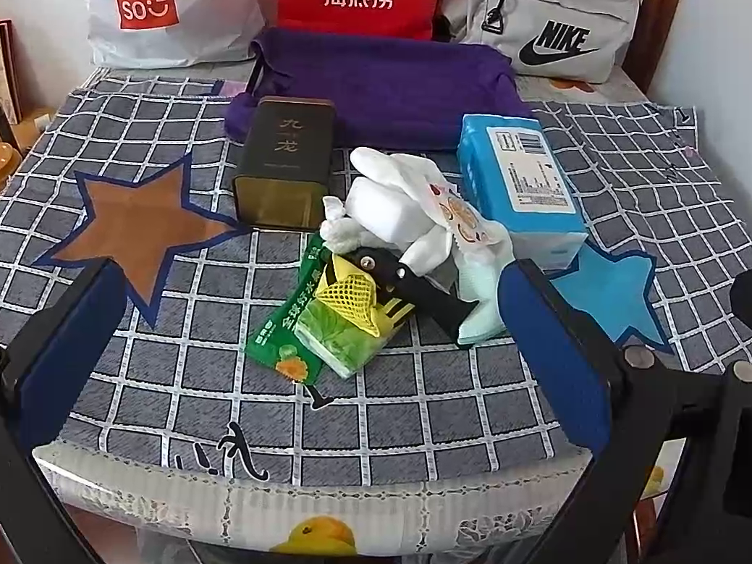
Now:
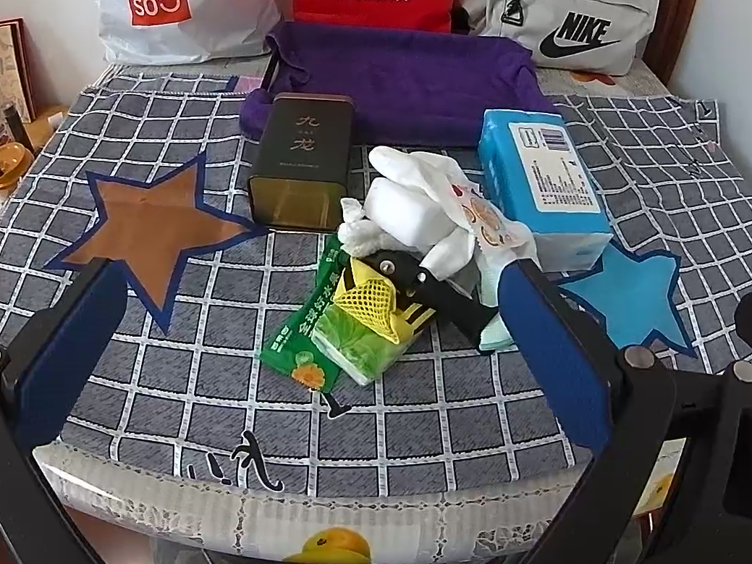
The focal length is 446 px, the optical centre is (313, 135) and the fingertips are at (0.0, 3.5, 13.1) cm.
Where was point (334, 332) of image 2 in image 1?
[316, 326]
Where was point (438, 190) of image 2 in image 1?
[417, 189]
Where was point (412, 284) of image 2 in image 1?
[391, 279]
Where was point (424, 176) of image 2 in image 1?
[403, 176]
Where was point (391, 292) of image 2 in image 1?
[371, 287]
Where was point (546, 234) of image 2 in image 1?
[522, 233]
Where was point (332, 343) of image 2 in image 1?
[315, 337]
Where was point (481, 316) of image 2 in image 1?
[459, 311]
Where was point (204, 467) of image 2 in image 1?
[191, 457]
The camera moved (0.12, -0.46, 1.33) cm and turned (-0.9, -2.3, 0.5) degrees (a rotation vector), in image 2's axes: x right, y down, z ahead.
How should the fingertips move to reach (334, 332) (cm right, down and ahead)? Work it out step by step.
In image 1: (316, 326)
Lens distortion: too large to triangulate
Estimated depth ≈ 27.3 cm
Right of the camera ≈ 1.4 cm
Down from the camera ≈ 13.0 cm
Offset = (right, down, depth) − fingertips = (1.4, 13.0, 27.3) − (0.0, 3.5, 13.1) = (1.4, 9.5, 14.2) cm
Between the fingers? no
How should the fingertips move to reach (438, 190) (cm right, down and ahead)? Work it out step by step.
In image 1: (417, 189)
Lens distortion: small
Without the rotation = (417, 189) rotated by (0.9, 2.3, -0.5) degrees = (436, 181)
Parallax in y = 181 − 190 = -9 px, too small to triangulate
Estimated depth ≈ 28.8 cm
Right of the camera ≈ 8.4 cm
Down from the camera ≈ 3.6 cm
Offset = (right, down, depth) − fingertips = (8.4, 3.6, 28.8) − (0.0, 3.5, 13.1) = (8.4, 0.1, 15.7) cm
Between the fingers? no
